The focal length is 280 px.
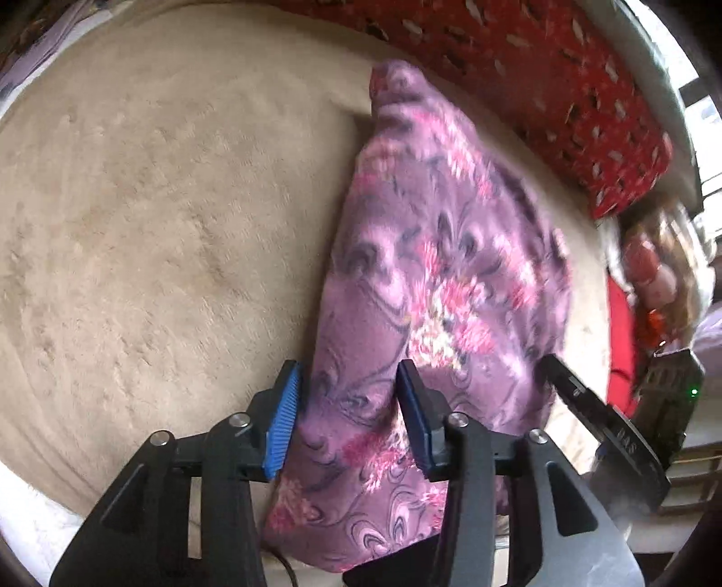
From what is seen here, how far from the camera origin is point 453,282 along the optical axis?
0.525ft

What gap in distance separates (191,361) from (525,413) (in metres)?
0.23

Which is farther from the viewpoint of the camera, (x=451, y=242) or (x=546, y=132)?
(x=546, y=132)

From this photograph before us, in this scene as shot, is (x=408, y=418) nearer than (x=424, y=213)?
Yes

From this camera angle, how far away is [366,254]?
0.402ft

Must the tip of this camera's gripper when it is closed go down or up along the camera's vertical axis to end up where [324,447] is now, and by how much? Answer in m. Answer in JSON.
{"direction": "down", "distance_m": 0.030}

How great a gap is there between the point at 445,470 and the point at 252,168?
0.598 ft

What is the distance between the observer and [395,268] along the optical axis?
124mm

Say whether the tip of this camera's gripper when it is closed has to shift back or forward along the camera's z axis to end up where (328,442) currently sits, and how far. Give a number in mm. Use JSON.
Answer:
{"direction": "back", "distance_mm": 25}

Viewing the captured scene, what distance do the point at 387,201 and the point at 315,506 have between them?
0.496 feet

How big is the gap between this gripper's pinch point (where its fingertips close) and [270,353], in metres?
0.04

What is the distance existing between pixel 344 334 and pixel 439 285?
2.75 inches

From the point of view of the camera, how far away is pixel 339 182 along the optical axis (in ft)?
0.58

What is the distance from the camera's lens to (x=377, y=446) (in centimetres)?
10.8

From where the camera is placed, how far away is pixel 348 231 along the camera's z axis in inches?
5.25

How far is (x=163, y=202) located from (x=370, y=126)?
16.8 centimetres

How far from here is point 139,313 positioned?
114 millimetres

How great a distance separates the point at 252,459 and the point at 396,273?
94 mm

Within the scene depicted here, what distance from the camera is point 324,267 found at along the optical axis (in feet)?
0.53

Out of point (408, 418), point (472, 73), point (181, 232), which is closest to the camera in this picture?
point (408, 418)

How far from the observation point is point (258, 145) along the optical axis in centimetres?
15.9

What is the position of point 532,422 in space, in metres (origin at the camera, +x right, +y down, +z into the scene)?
(0.146, 0.102, 0.169)

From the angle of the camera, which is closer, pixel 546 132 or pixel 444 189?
pixel 444 189

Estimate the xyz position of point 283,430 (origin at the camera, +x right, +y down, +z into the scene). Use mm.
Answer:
(-23, 47, 87)

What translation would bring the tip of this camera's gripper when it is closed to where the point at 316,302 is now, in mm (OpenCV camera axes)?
(-19, -31, 25)

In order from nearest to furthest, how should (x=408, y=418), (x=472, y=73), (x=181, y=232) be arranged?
(x=408, y=418) → (x=181, y=232) → (x=472, y=73)

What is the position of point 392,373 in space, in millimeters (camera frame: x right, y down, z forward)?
(18, 33, 113)
